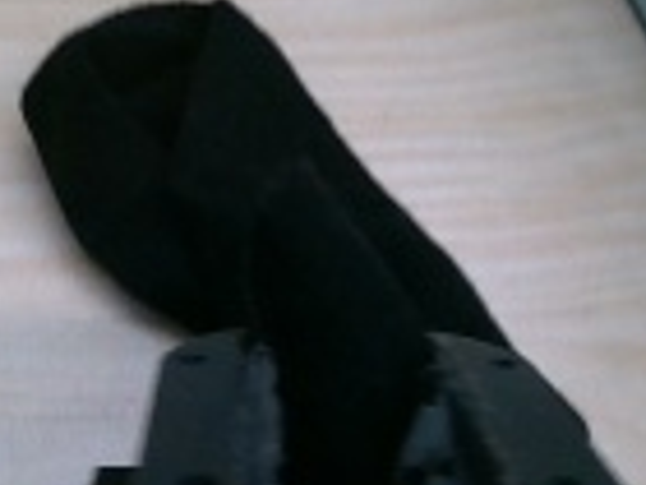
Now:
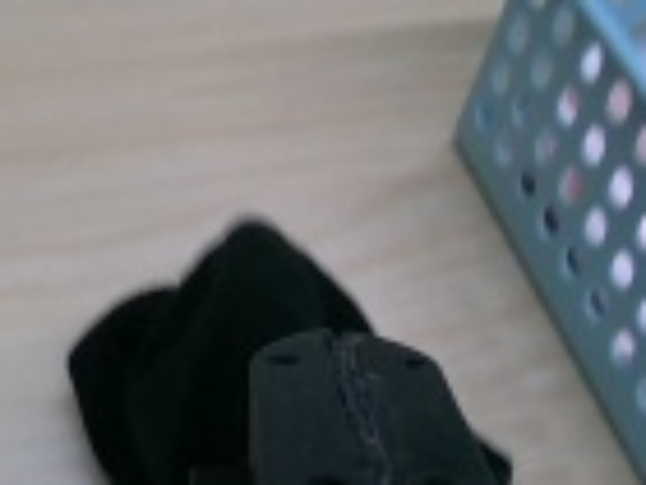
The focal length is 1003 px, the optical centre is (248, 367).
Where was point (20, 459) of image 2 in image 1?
out of view
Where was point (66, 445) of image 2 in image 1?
[45, 187]
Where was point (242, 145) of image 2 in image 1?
out of view
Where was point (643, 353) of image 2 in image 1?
out of view
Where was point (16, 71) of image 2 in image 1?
out of view
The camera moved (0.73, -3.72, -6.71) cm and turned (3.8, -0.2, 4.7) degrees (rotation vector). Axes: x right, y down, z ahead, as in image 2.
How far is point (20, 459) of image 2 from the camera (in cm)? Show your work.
Same point in image 1: out of view, so can't triangulate
Depth: about 24.7 cm
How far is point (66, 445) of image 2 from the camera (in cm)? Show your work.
Same point in image 1: (45, 187)
Lens distortion: small
Without the rotation = (45, 187) rotated by (-3.8, 0.2, -4.7) degrees = (39, 272)
Shift in y = 272 - 445 = -173 px
Pixels from centre = 272 - 367 = -95 px
Depth = (focal length * move down - pixels from centre * move ahead) / shift = (1003 * (-3.72) - (-95) * (-6.71)) / (-173) = (-3731.16 - 637.45) / (-173) = -4368.61 / (-173) = 25.3 cm
